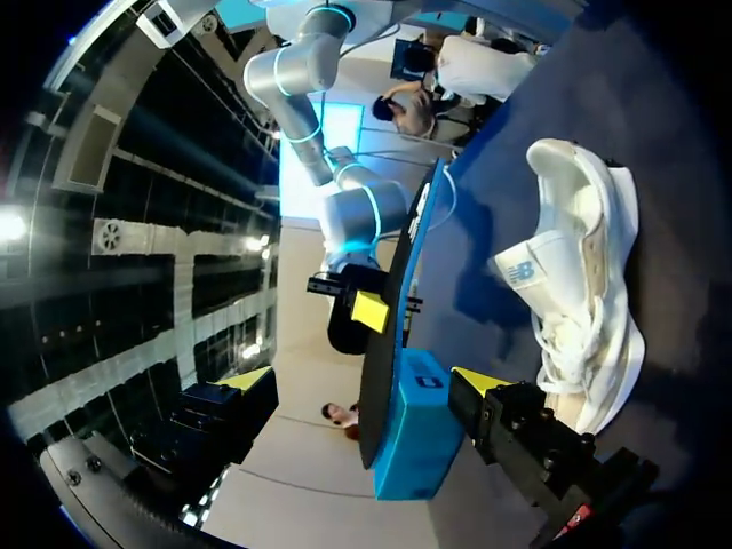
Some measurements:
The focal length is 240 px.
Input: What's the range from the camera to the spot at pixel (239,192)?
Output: Roughly 4.92m from the viewpoint.
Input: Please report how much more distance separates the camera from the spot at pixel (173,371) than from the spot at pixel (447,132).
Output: 1.85m, approximately.
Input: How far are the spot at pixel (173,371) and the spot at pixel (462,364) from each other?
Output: Around 5.31m, point to point.
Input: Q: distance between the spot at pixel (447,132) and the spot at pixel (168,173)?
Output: About 4.24m.
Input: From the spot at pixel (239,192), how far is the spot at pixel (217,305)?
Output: My estimate is 2.71m.
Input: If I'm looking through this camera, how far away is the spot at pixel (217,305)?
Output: Roughly 4.87m.
